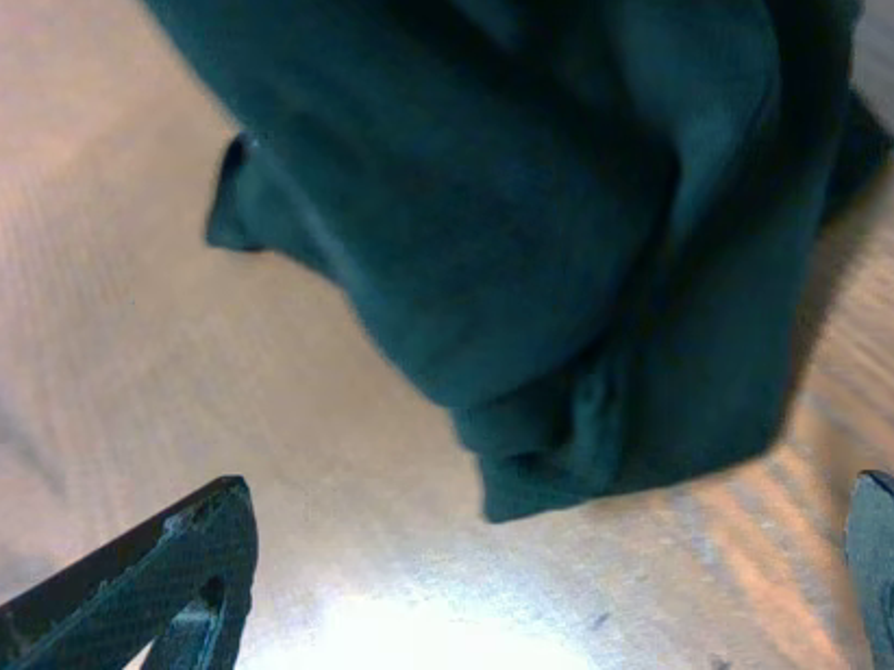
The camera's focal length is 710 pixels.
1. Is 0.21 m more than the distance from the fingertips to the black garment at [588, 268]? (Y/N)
Y
